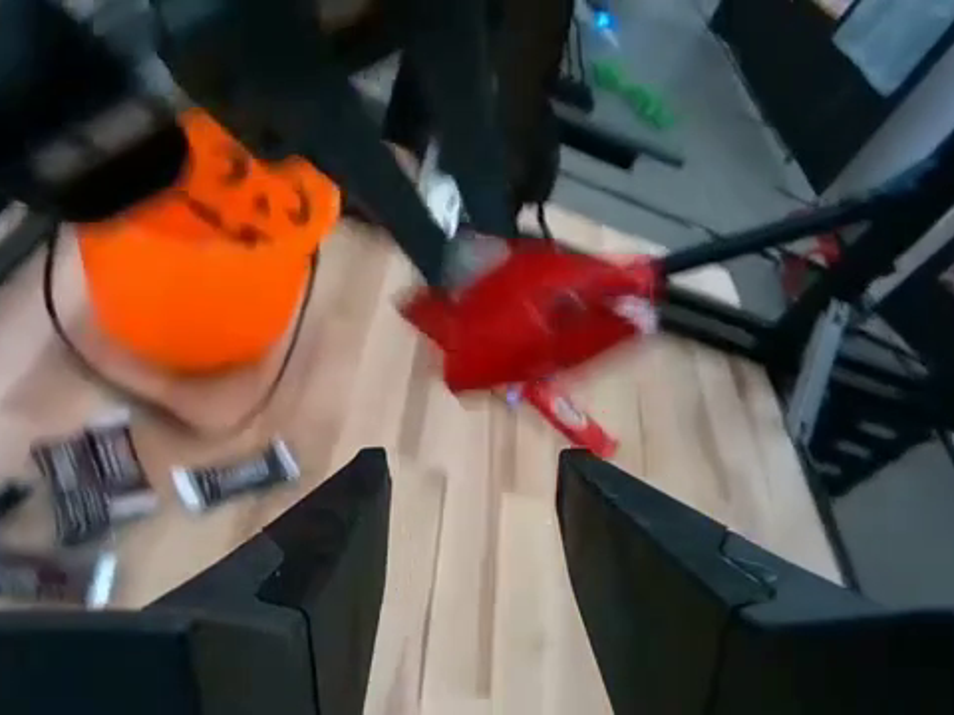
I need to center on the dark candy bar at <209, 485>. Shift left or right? left
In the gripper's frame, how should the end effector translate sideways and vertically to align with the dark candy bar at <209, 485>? left 5.8 inches, then down 6.4 inches
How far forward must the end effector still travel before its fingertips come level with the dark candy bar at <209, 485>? 10.7 inches
